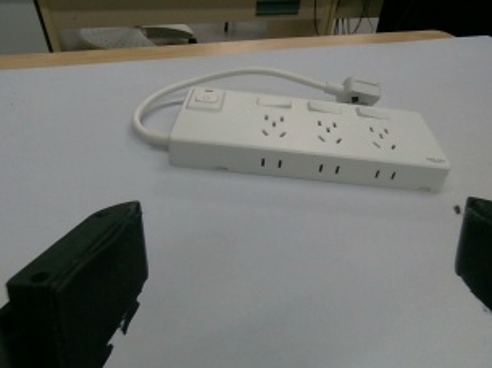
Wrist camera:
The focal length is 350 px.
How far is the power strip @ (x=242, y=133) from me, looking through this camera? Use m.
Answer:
0.267 meters from the camera.
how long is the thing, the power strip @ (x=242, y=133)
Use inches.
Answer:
Around 8.3 inches long.
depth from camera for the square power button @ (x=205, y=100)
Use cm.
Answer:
It's about 29.2 centimeters away.
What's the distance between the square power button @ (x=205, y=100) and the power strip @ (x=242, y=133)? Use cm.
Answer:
approx 5.2 centimeters
